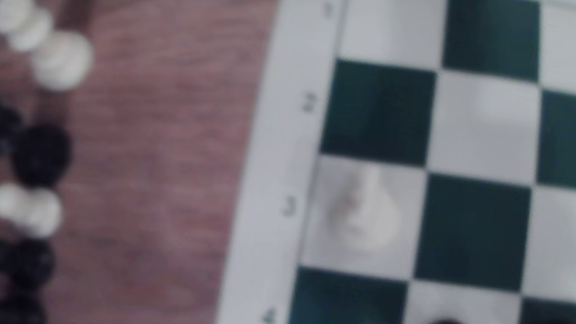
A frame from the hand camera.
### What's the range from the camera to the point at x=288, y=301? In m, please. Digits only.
0.221

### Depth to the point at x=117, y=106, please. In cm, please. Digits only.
25.1

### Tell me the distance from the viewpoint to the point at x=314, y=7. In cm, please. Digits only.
25.2

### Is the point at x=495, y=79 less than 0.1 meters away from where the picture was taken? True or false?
False.

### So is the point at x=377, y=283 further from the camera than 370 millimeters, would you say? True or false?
False.

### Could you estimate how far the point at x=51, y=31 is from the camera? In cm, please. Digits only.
24.4

